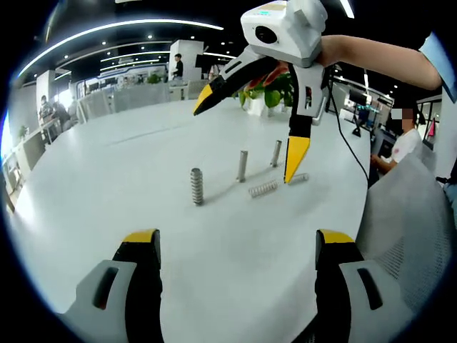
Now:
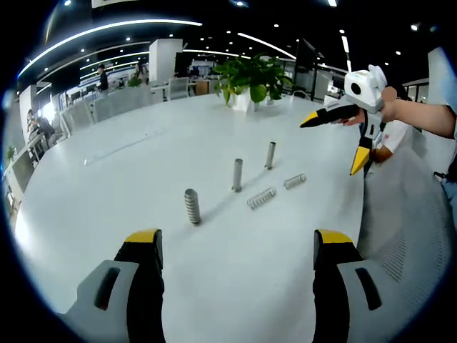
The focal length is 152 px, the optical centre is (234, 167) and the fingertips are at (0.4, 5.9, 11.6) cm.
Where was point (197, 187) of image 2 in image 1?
[203, 170]
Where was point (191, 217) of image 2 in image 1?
[195, 197]
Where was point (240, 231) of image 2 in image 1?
[238, 215]
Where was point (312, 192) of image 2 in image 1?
[313, 191]
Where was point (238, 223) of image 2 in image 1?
[238, 208]
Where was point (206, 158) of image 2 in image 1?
[216, 151]
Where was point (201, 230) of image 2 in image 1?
[203, 210]
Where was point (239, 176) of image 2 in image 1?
[244, 168]
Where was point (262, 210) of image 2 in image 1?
[263, 200]
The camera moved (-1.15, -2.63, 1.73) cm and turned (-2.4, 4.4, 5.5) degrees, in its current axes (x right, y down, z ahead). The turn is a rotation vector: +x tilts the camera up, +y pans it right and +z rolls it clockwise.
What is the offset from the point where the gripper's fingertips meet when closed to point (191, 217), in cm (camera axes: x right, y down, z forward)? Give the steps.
Same point in image 1: (195, 197)
Lens distortion: too large to triangulate
Estimated depth ≈ 18.4 cm
Right of the camera ≈ -5.5 cm
Down from the camera ≈ 6.6 cm
From the fingertips = (right, down, depth) − fingertips = (-5.5, 6.6, 18.4) − (0.4, 5.9, 11.6) = (-5.9, 0.7, 6.8) cm
Between the fingers? no
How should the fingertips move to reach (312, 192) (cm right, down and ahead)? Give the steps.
Same point in image 1: (313, 191)
Lens distortion: too large to triangulate
Estimated depth ≈ 25.6 cm
Right of the camera ≈ 14.7 cm
Down from the camera ≈ 4.8 cm
From the fingertips = (right, down, depth) − fingertips = (14.7, 4.8, 25.6) − (0.4, 5.9, 11.6) = (14.3, -1.1, 14.0) cm
Between the fingers? no
